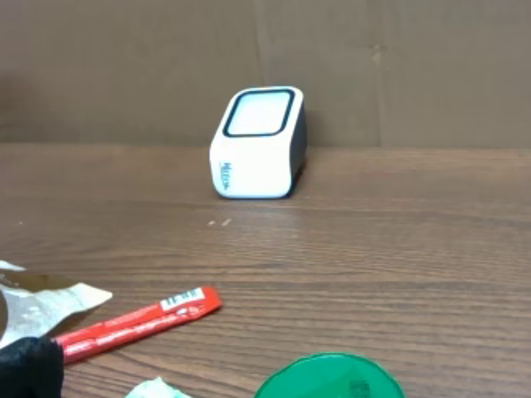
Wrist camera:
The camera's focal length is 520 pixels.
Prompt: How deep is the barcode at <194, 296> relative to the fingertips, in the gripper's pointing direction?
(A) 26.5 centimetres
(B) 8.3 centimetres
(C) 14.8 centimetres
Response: (A)

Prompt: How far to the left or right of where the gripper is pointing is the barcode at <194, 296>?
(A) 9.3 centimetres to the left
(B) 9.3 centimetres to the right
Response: (A)

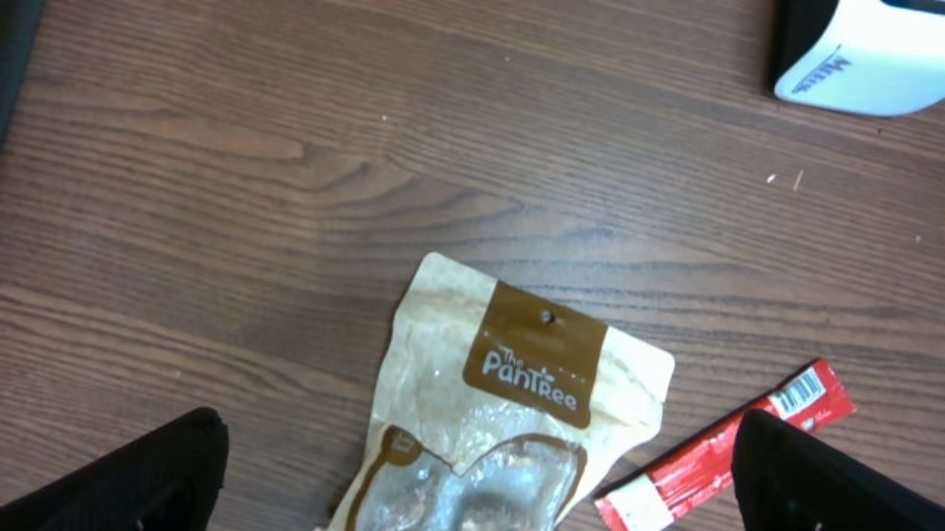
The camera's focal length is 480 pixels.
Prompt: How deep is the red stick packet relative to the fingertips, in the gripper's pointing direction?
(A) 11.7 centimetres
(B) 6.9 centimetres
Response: (A)

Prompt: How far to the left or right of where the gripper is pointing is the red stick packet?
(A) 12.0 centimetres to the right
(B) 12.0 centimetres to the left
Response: (A)

